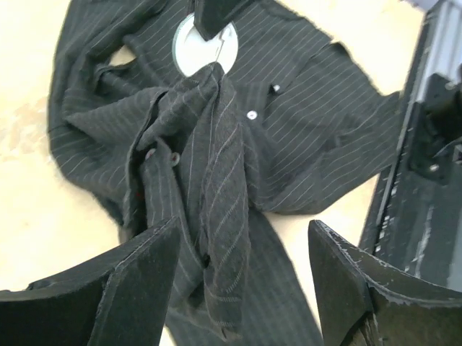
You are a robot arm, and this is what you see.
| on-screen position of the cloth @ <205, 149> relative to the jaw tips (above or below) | above |
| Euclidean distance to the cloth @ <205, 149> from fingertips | 2.7in |
